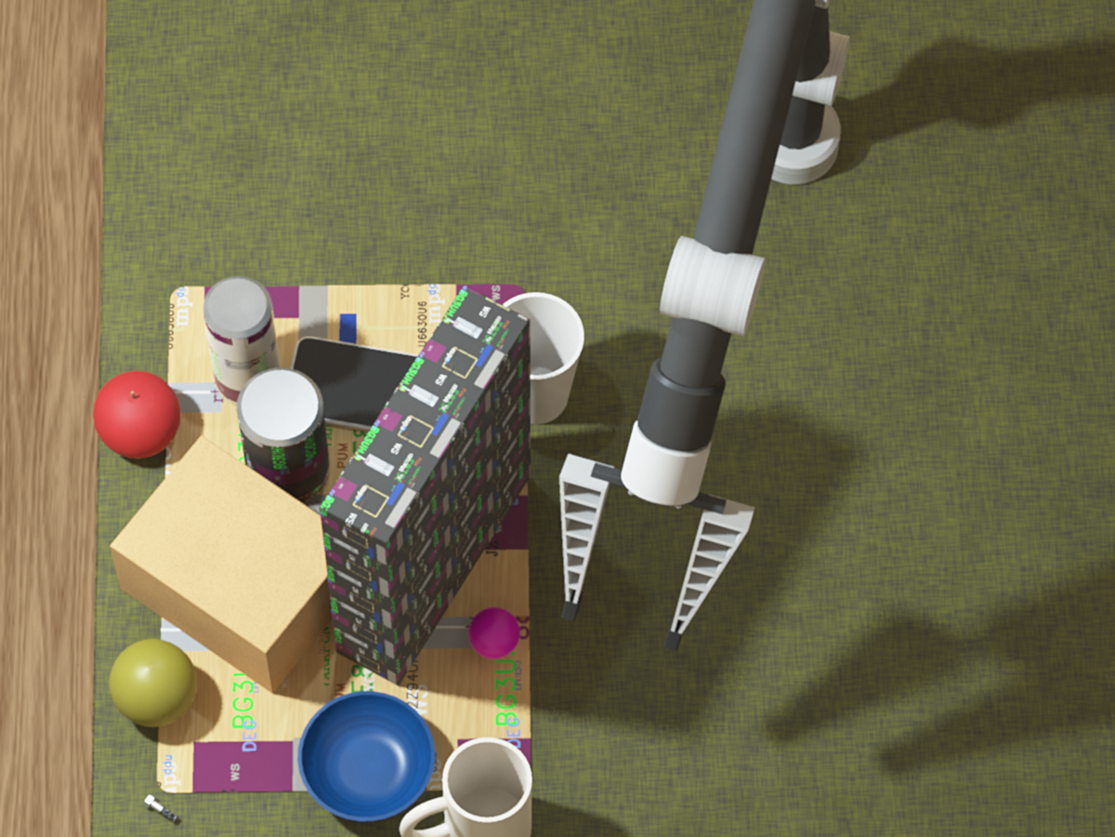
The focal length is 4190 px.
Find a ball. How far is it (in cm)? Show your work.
Position in the image: (153, 683)
Endpoints: (117, 658), (189, 706)
Span in pixels = √((189 − 117)² + (706 − 658)²) = 87 px
Physical span ≈ 6.5 cm
Depth = focal length × physical span ÷ span in pixels = 4190 × 6.5 ÷ 87 = 313.0 cm
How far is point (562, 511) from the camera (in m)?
2.999
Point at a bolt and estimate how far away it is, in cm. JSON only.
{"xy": [159, 808], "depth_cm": 317.8}
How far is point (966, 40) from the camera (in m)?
3.463
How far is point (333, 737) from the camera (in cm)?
319.8
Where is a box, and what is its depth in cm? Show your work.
Position in the image: (229, 564)
Endpoints: (146, 501), (326, 625)
Span in pixels = √((326 − 146)² + (625 − 501)²) = 219 px
Physical span ≈ 16.9 cm
Depth = focal length × physical span ÷ span in pixels = 4190 × 16.9 ÷ 219 = 323.3 cm
